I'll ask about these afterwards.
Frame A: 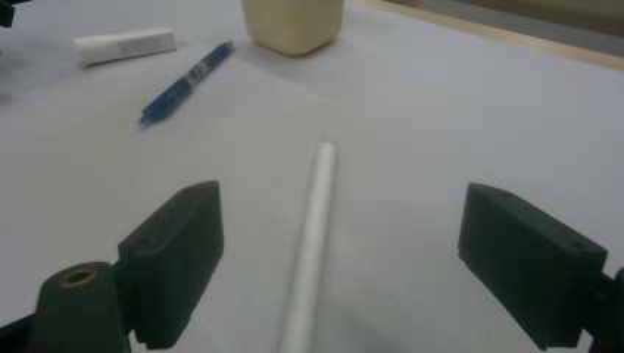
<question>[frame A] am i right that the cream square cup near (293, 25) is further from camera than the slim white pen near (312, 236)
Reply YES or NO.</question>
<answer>YES</answer>
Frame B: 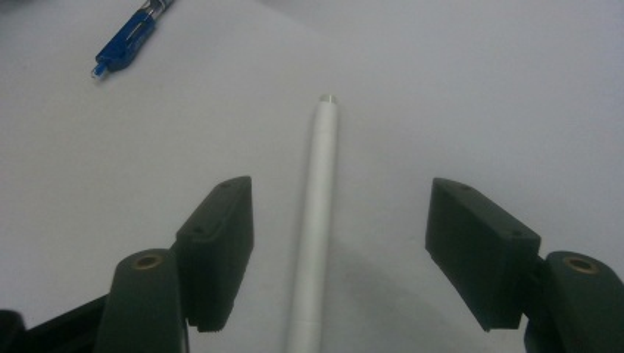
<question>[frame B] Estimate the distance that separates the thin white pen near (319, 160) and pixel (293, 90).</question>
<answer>Looks like 5.7 centimetres.</answer>
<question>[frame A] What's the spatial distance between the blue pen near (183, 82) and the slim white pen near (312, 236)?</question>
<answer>Roughly 18.6 centimetres.</answer>
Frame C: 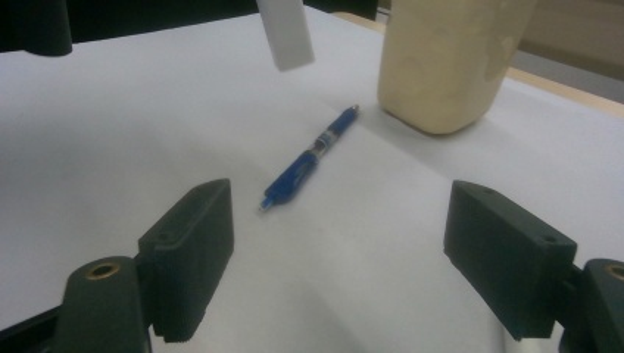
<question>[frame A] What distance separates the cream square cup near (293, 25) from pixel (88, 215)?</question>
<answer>Estimated: 22.3 centimetres.</answer>
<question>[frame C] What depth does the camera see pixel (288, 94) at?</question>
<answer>It's 32.2 centimetres away.</answer>
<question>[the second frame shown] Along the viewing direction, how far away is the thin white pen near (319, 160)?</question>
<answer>16.5 centimetres.</answer>
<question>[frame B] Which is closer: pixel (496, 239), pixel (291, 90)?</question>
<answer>Going with pixel (496, 239).</answer>
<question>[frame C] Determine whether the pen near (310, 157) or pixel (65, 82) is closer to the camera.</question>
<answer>I'd say the pen near (310, 157).</answer>
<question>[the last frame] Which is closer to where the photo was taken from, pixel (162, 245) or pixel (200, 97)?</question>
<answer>That's pixel (162, 245).</answer>
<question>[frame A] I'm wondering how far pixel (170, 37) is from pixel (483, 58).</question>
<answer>Somewhere around 32.1 centimetres.</answer>
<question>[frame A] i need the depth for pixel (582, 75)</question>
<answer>The camera is 29.5 centimetres from pixel (582, 75).</answer>
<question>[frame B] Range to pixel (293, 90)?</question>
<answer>The camera is 19.6 centimetres from pixel (293, 90).</answer>
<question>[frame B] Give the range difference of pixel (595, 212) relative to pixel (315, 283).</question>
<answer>Around 2.2 centimetres deeper.</answer>
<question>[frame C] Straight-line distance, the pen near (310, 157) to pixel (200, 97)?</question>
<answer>~15.1 centimetres</answer>
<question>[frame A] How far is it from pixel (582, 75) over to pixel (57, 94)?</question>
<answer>That's roughly 47.5 centimetres.</answer>
